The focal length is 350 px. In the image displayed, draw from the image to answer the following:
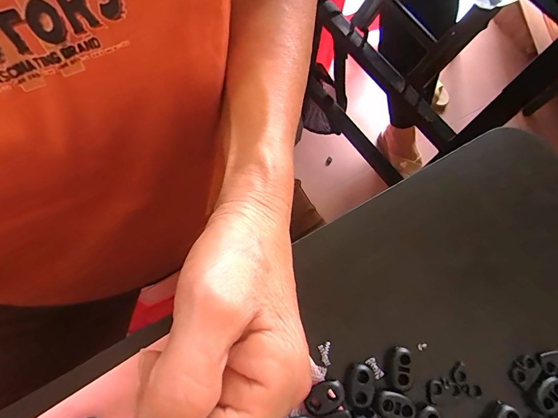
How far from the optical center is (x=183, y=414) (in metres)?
0.11

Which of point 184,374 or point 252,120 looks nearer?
point 184,374

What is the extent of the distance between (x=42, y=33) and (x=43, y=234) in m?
0.13

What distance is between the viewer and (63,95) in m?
0.16

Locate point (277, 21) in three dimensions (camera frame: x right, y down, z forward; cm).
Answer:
(-0.1, -12.3, 22.8)

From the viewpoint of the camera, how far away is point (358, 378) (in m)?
0.19

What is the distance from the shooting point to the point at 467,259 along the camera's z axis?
0.35 m

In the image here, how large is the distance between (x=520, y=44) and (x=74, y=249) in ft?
4.85

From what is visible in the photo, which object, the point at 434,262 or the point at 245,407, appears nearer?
the point at 245,407

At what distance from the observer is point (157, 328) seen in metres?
0.21

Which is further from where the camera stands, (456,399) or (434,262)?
(434,262)

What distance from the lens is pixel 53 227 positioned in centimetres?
22.7

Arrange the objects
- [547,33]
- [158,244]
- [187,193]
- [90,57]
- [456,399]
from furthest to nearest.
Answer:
1. [547,33]
2. [158,244]
3. [187,193]
4. [456,399]
5. [90,57]

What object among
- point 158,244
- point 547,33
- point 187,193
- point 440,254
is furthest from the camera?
point 547,33

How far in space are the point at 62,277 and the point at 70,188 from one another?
0.11 m

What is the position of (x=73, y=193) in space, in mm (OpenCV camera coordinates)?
(-124, -9, 212)

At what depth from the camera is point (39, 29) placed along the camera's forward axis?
14.2 cm

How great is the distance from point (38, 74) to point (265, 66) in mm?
117

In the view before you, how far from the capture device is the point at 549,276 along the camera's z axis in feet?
0.92

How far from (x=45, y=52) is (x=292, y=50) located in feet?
0.45

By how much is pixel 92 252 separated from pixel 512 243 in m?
0.34

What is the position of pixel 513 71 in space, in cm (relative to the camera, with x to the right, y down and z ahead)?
(79.8, -46.8, 119.0)

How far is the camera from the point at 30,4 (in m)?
0.14
